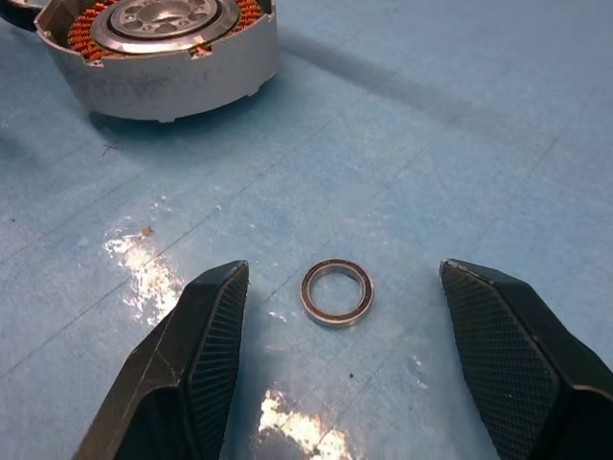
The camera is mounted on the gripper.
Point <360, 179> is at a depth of 14 cm.
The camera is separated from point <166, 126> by 16 cm.
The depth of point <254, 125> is 16 cm.
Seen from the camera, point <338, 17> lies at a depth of 22 cm.
